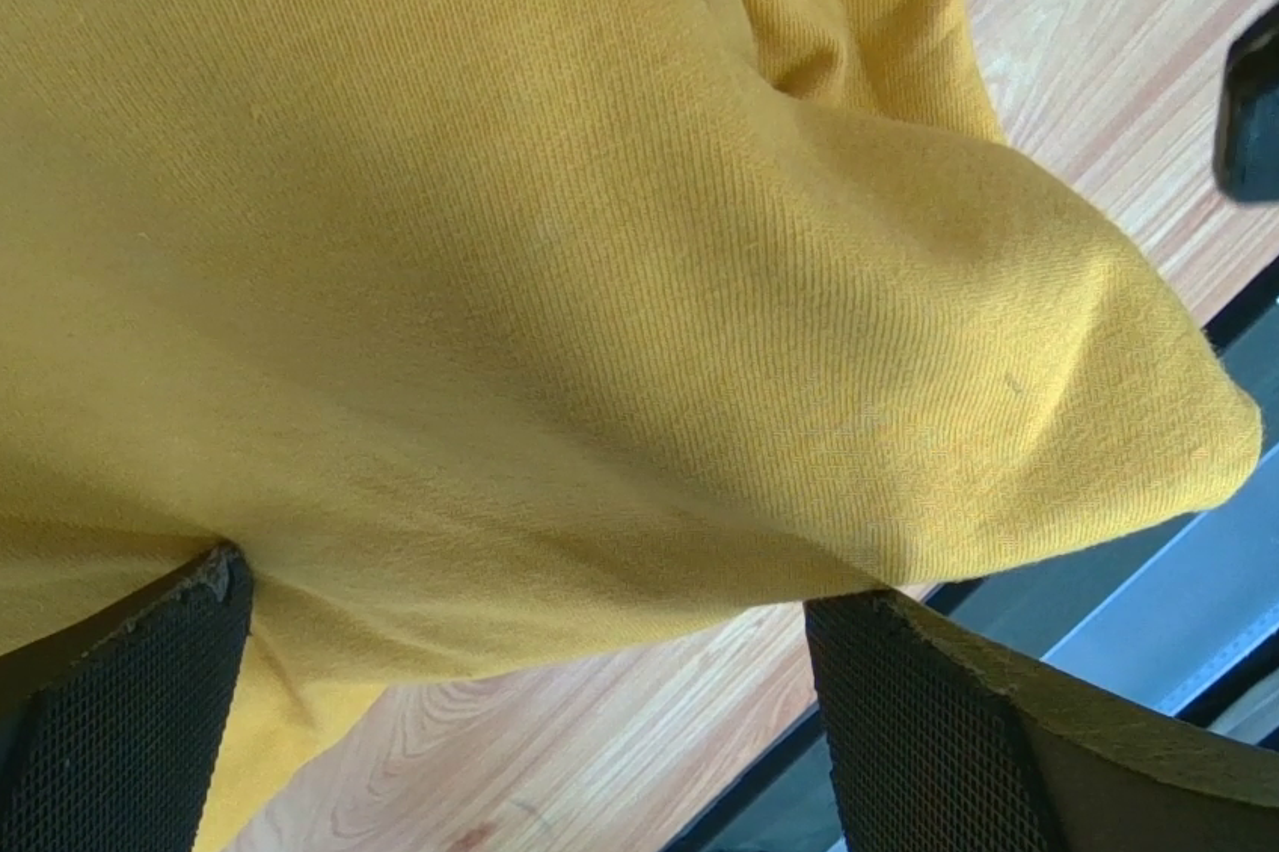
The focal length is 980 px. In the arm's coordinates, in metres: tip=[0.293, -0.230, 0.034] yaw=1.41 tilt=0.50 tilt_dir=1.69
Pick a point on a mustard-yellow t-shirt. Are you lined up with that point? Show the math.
Mustard-yellow t-shirt: at (344, 235)
Going straight down, the gripper lands at: (523, 571)
Gap right in the image ≈ -0.023 m
Gap up in the image ≈ 0.067 m
Image right, in the arm's axes = (cos(yaw), sin(yaw)) = (cos(1.41), sin(1.41)) = (0.160, 0.987)
Image up, in the arm's axes = (-sin(yaw), cos(yaw)) = (-0.987, 0.160)
Move = gap right * image right + gap up * image up = -0.023 * (0.160, 0.987) + 0.067 * (-0.987, 0.160) = (-0.070, -0.012) m
Goal = tip + move = (0.293, -0.230) + (-0.070, -0.012) = (0.223, -0.242) m
Length of the move = sqrt((-0.070)^2 + (-0.012)^2) = 0.071 m
Lined up (within 0.02 m)? 0.071 >= 0.02, so no
